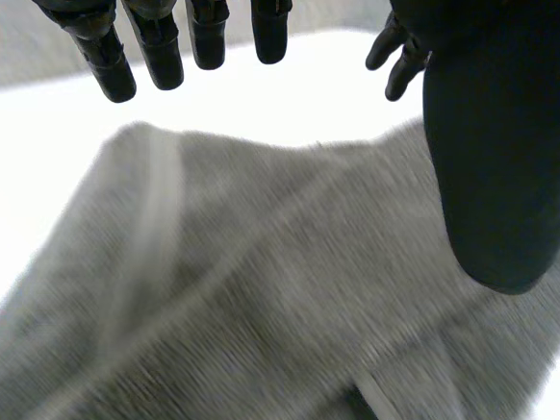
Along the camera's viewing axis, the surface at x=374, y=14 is 1.05 m out.
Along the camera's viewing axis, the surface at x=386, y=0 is 1.05 m out.
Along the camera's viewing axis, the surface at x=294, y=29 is 0.92 m out.
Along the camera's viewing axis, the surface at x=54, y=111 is 0.56 m out.
